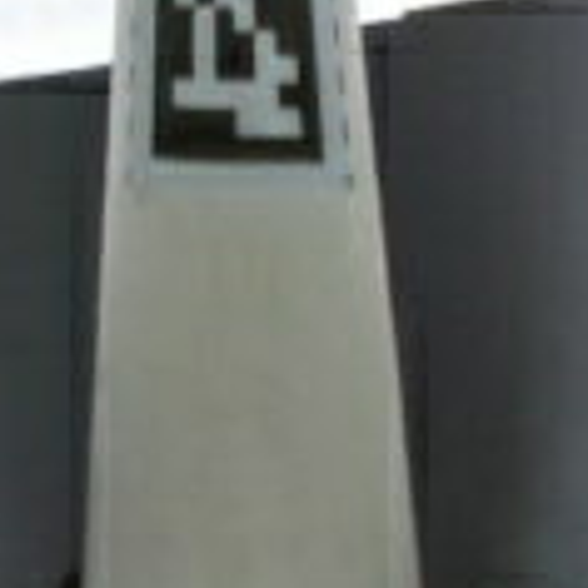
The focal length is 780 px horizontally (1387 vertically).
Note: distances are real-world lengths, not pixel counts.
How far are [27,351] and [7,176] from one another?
5.4cm

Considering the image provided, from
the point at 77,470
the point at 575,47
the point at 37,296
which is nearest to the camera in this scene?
the point at 575,47

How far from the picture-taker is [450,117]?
0.25 m

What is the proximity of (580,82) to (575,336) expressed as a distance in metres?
0.07

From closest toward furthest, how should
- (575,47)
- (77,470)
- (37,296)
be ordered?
(575,47) → (37,296) → (77,470)

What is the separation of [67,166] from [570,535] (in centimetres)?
24.4

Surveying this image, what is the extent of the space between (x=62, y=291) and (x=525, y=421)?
18.4 cm

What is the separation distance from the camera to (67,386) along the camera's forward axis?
0.979 ft

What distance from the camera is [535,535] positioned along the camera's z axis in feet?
1.21

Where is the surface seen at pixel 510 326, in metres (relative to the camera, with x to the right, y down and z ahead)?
(0.078, 0.006, 0.299)

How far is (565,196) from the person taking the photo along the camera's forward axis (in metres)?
0.27

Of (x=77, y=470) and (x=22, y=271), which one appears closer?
(x=22, y=271)

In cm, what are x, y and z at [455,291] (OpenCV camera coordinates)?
(5.7, -0.1, 28.7)

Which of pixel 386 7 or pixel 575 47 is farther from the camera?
pixel 575 47

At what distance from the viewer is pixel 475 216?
0.27 m

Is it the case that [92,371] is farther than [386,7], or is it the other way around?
[92,371]

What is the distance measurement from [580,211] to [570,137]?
0.02 m

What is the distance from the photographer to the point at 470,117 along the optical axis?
0.25m

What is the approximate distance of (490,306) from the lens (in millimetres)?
294

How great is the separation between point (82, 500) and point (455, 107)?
18.6 centimetres

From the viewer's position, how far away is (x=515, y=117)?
25.2cm

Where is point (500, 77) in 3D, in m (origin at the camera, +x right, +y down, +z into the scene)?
(0.061, -0.037, 0.244)

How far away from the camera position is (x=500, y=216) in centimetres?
27.2
